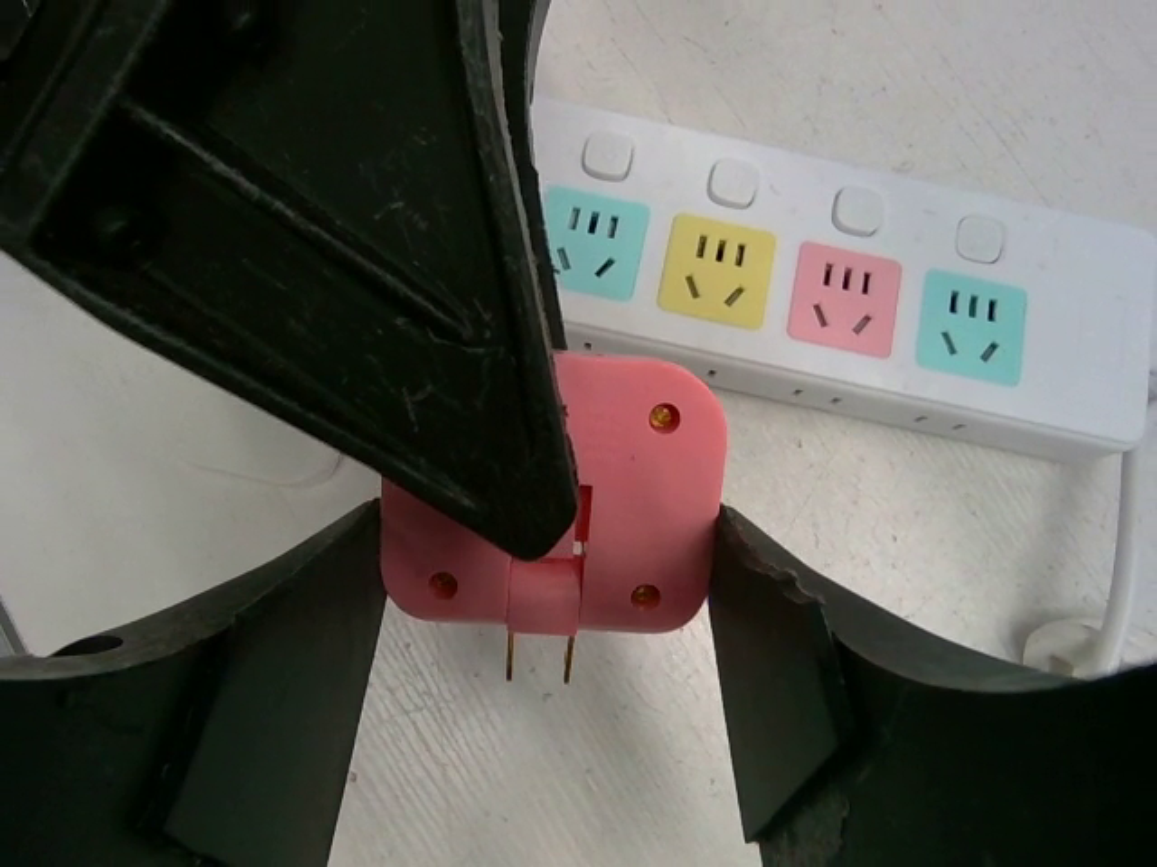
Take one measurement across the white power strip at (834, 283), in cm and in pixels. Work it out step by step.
Real span ≈ 7.9 cm
Edges: (806, 405), (861, 171)
Span in the image = √((861 - 806)² + (405 - 171)²) = 240 px
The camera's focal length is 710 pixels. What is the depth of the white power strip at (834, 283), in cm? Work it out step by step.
Depth = focal length · real span / span in the image = 710 · 7.9 / 240 = 23.4 cm
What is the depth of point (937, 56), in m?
0.276
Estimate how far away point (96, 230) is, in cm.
8.8
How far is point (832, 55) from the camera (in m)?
0.275
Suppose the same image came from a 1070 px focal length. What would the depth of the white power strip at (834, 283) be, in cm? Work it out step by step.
Depth = focal length · real span / span in the image = 1070 · 7.9 / 240 = 35.2 cm
